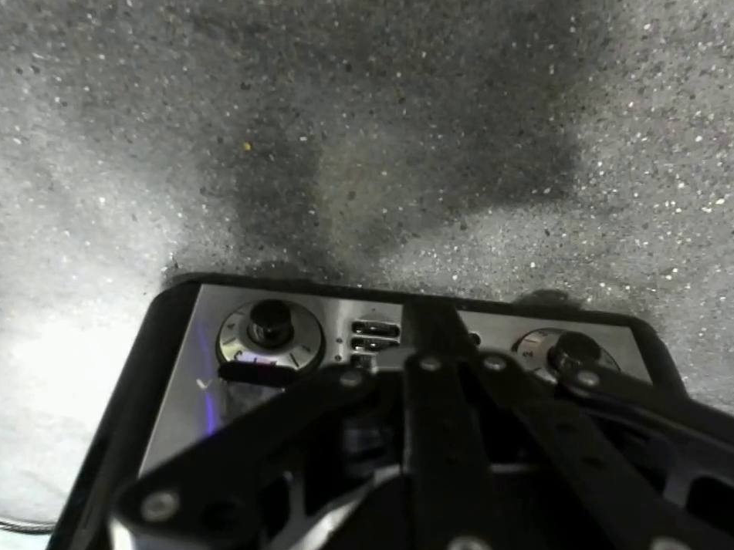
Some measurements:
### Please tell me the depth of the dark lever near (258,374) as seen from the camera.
22.9 cm

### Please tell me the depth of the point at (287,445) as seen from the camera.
9.8 cm

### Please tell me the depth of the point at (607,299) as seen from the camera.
31.2 cm

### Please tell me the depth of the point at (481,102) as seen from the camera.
23.2 cm

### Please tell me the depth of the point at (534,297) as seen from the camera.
31.1 cm

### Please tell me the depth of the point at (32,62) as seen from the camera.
21.9 cm

